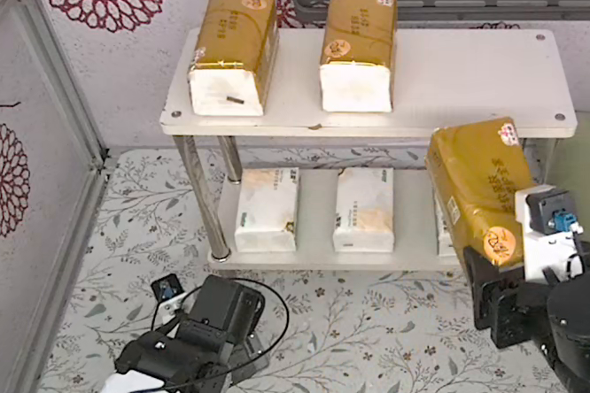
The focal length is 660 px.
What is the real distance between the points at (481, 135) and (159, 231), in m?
0.686
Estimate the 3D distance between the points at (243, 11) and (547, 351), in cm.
54.1
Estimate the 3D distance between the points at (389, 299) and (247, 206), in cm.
26.3
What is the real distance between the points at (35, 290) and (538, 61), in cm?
87.8
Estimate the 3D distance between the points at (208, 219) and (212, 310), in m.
0.307
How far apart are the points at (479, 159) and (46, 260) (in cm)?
84.0
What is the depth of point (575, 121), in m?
0.788
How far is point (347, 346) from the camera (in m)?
0.986
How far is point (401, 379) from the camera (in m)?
0.950
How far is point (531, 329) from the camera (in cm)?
55.1
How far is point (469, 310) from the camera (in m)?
1.025
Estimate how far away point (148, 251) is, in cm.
109.7
